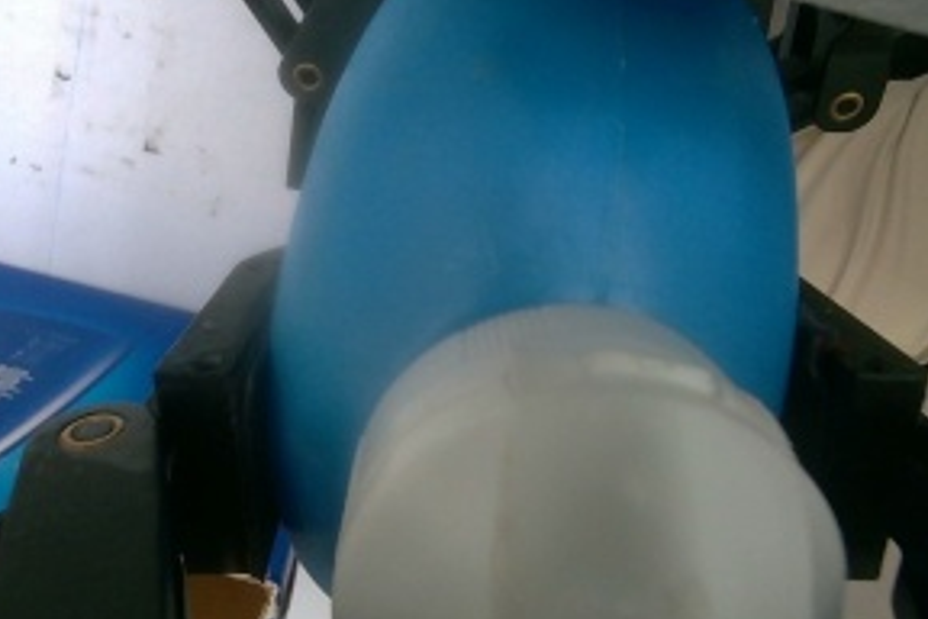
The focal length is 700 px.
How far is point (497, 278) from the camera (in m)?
0.069
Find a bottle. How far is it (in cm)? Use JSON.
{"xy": [542, 214], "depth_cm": 7.0}
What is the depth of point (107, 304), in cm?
34.7
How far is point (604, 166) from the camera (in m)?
0.070
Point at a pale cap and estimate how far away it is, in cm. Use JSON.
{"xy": [575, 491], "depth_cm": 5.1}
